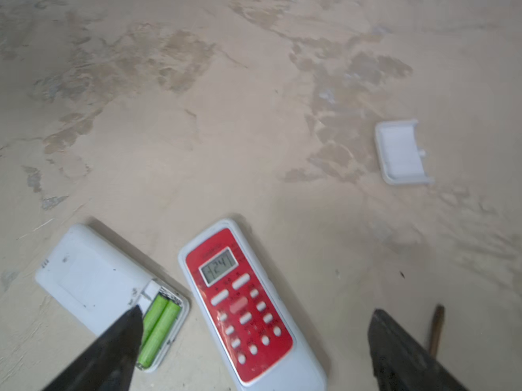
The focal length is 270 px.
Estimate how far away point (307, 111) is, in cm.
26.9
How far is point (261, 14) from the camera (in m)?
0.333
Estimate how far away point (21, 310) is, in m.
0.230
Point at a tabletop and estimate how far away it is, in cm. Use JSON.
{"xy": [250, 66], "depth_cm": 30.3}
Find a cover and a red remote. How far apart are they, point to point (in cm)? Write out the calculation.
Cover: pixel (402, 153), depth ≈ 23.5 cm
Red remote: pixel (241, 304), depth ≈ 19.2 cm
Gap across the image ≈ 17.5 cm
Depth gap = 23.5 − 19.2 = 4.3 cm
Total distance = √(gap across the image² + depth gap²) = √(17.5² + 4.3²) = 18.0 cm
